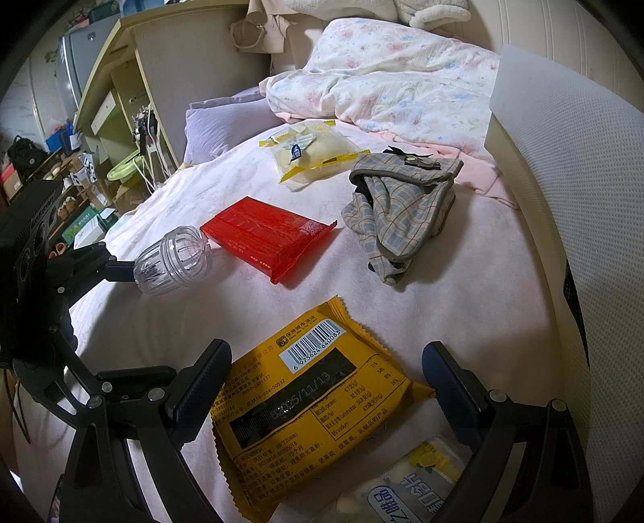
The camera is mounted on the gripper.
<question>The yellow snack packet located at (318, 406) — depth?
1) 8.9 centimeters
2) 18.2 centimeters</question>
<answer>1) 8.9 centimeters</answer>
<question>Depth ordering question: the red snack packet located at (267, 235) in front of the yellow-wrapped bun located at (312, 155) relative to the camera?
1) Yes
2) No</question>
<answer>1) Yes</answer>
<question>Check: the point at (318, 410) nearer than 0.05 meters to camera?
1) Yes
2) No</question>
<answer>2) No</answer>
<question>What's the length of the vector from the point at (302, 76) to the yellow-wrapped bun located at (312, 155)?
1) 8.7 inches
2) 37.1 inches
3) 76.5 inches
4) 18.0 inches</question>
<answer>1) 8.7 inches</answer>
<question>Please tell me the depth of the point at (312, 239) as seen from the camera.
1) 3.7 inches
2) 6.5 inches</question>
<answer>2) 6.5 inches</answer>
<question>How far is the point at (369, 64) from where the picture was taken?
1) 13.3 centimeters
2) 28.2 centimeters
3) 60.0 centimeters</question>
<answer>2) 28.2 centimeters</answer>
